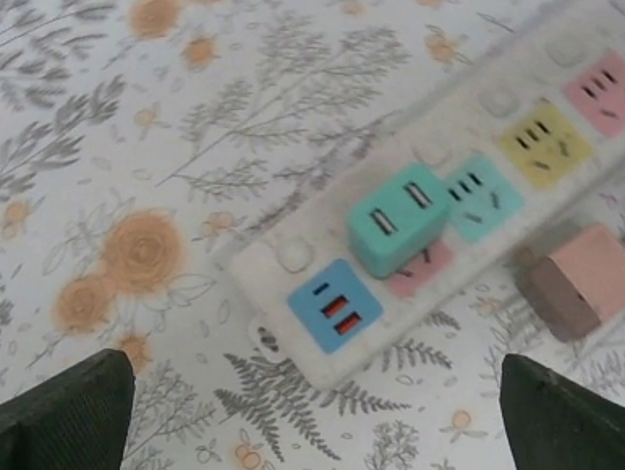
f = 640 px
The side of the image the socket must move toward to reach the teal plug is the left.
In image terms, the vertical direction the teal plug must move to reach the socket is up.
